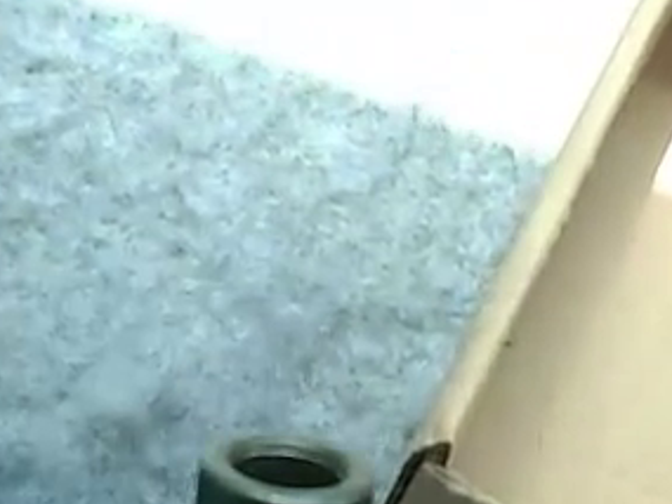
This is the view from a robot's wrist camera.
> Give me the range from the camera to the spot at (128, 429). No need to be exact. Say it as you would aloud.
seven inches
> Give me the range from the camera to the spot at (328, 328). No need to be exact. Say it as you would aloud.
eight inches
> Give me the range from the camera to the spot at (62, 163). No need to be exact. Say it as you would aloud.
eight inches
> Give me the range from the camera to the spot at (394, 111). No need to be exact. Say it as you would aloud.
nine inches
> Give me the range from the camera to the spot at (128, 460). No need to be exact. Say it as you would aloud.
seven inches
